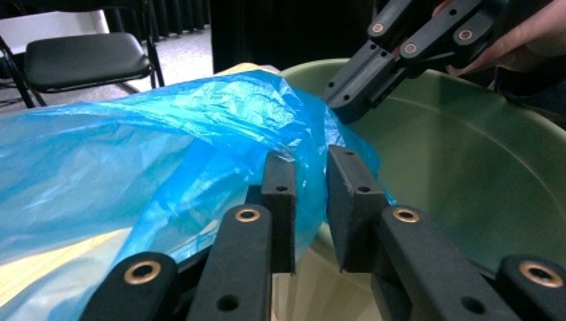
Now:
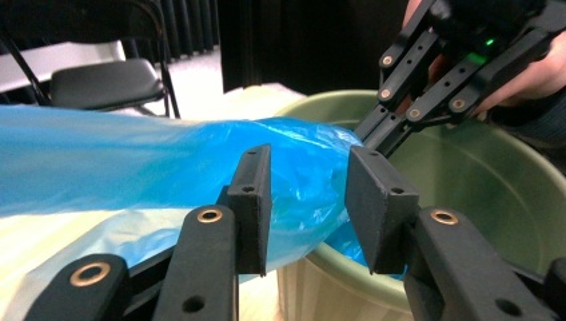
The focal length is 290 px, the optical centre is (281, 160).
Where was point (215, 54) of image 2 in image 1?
[206, 32]
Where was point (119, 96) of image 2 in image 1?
[101, 72]
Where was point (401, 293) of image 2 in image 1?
hidden
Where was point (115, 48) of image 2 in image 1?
[98, 21]
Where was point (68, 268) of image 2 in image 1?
on the gripper
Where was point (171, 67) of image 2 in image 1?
[159, 45]
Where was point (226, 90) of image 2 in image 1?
[216, 71]
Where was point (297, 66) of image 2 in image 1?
[290, 47]
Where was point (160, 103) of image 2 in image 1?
[146, 81]
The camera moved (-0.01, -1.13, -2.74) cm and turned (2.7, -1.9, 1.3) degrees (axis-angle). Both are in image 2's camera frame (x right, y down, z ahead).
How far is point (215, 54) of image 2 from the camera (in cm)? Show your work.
Match in image 1: (206, 32)
Lens distortion: small
With the camera's turn undone = (206, 32) rotated by (-2.7, 1.9, -1.3) degrees = (215, 51)
Shift in y = 51 - 54 = -3 px, too small to triangulate
Depth by eye ≈ 259.4 cm
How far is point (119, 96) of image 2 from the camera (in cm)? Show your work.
Match in image 1: (101, 72)
Lens distortion: small
With the camera's turn undone = (101, 72) rotated by (-2.7, 1.9, -1.3) degrees = (114, 92)
Shift in x = 114 - 119 = -5 px, too small to triangulate
Depth by eye ≈ 101.9 cm
